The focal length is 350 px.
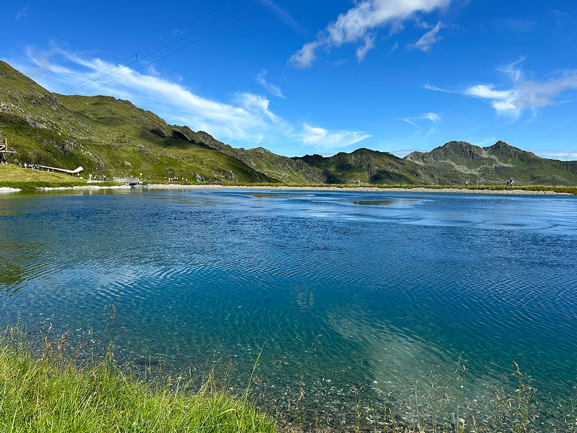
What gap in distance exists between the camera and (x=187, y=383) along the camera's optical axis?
30.5 feet

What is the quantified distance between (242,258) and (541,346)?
61.4 ft

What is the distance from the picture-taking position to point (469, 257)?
91.4ft

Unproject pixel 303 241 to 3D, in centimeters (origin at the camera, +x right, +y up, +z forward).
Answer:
(145, -245, 3391)

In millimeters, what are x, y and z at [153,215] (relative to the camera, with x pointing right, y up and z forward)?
(-21012, 135, 55301)

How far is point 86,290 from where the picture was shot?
18189 mm

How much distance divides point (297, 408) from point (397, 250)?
2296 cm

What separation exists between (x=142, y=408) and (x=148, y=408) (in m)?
0.17

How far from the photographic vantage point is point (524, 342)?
1314cm

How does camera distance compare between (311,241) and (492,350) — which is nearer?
(492,350)

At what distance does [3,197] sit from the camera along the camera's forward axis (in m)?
79.3

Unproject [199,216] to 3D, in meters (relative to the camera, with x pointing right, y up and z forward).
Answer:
(-13.99, -0.04, 55.31)

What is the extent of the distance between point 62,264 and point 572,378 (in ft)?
88.5

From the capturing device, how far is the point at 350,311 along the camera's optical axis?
16.1 m

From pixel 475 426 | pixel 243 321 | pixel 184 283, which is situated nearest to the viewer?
pixel 475 426

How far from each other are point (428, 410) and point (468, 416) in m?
0.96

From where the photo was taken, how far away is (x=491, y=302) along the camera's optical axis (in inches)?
684

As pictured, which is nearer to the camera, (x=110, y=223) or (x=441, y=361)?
(x=441, y=361)

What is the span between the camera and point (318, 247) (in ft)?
102

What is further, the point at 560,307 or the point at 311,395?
the point at 560,307

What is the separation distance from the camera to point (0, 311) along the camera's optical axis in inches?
591

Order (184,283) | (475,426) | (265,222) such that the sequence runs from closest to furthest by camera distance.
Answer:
(475,426) → (184,283) → (265,222)

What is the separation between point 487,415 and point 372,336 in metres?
5.14
